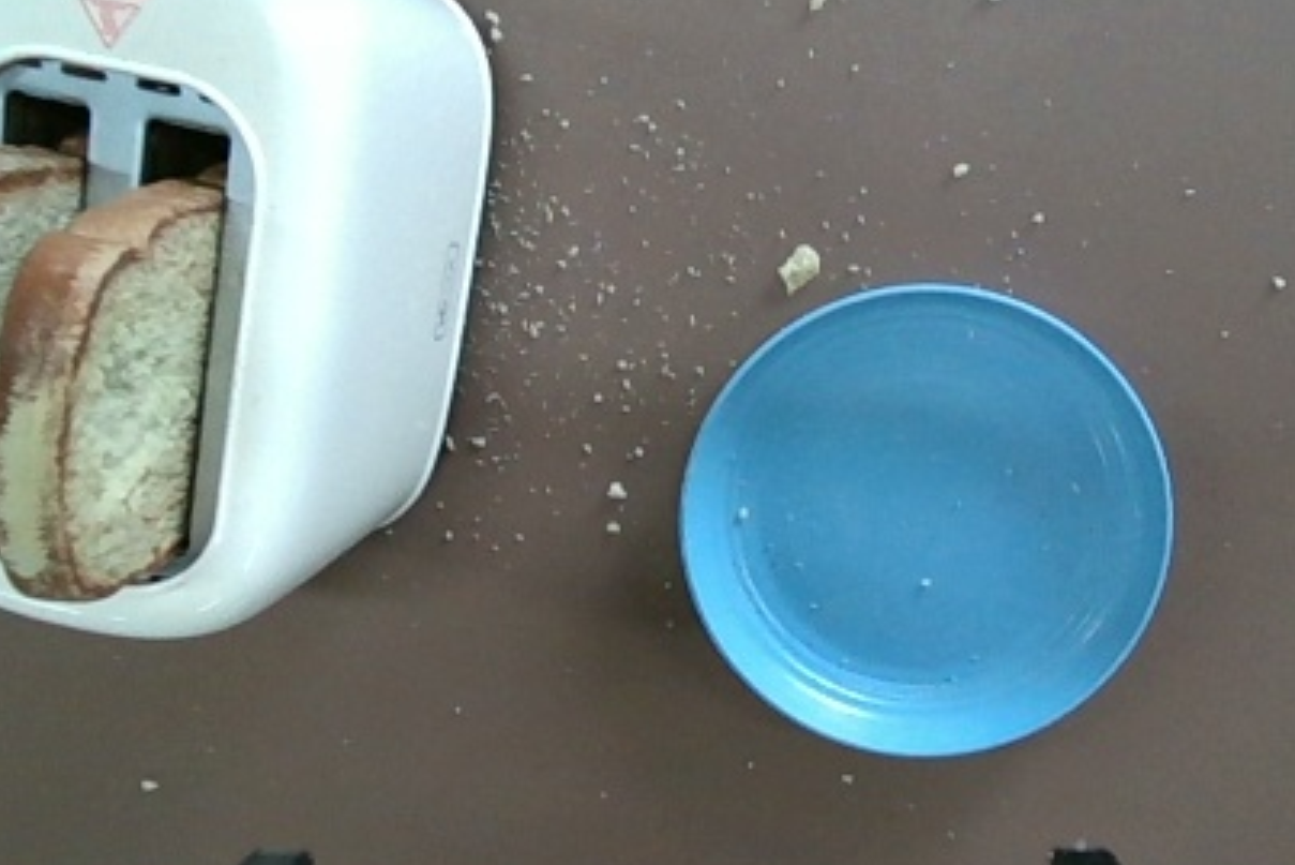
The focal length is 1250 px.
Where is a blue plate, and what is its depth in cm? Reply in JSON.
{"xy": [930, 519], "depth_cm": 52.0}
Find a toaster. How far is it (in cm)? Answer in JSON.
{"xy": [181, 30], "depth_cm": 34.2}
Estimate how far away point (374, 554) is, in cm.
54.0
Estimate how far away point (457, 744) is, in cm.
55.6
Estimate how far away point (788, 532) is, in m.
0.53
